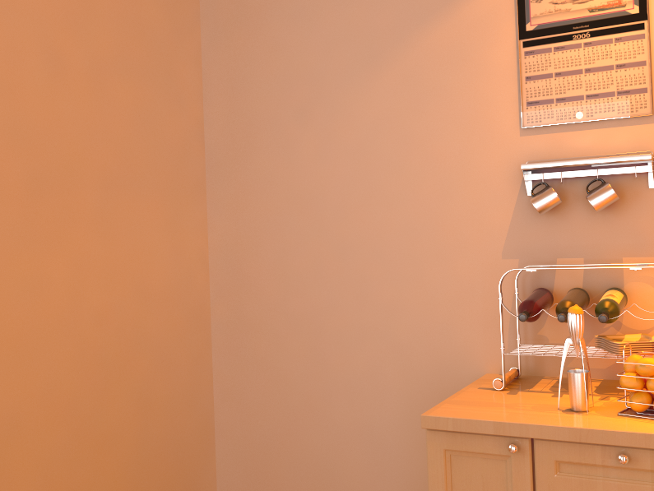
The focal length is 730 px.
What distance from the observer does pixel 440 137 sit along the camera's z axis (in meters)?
2.60

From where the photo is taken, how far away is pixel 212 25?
309 centimetres

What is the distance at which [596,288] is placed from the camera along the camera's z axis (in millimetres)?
2355

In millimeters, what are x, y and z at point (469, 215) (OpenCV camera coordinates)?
(503, -108, 2558)

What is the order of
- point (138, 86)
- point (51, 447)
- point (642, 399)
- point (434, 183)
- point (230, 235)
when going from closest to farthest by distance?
point (642, 399) → point (51, 447) → point (434, 183) → point (138, 86) → point (230, 235)

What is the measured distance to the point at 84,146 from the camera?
2.55 metres

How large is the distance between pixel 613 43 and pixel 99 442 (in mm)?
2187

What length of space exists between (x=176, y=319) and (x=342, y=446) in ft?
2.70

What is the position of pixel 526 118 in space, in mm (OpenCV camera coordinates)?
(681, -434, 2446)

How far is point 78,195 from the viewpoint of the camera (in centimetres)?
252

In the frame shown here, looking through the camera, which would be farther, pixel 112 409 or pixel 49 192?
pixel 112 409

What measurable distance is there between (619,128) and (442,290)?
0.81m

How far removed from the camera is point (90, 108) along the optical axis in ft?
8.46

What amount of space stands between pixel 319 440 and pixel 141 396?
70 cm

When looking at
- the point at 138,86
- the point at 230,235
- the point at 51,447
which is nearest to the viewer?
the point at 51,447

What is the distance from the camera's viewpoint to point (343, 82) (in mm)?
2789

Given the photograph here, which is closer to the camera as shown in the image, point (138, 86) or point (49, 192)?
point (49, 192)

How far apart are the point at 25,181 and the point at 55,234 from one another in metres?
0.20

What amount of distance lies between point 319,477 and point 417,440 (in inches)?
18.0

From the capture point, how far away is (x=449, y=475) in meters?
2.00

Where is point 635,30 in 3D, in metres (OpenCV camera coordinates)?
(0.98, -0.68, 2.27)

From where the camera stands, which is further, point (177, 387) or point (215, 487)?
point (215, 487)

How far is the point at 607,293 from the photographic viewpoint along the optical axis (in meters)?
2.24
